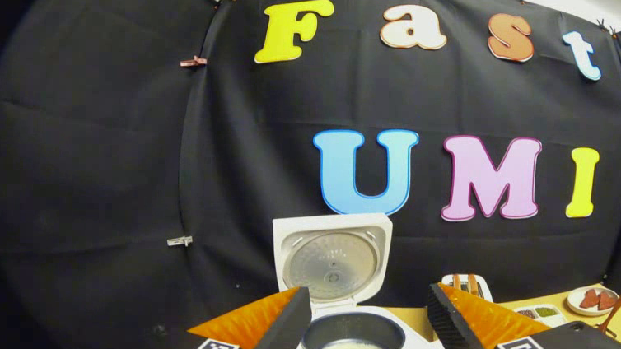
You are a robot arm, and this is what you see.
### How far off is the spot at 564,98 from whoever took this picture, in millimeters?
571

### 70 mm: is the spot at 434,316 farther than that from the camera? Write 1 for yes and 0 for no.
1

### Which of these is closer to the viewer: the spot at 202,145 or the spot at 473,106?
spot at 473,106

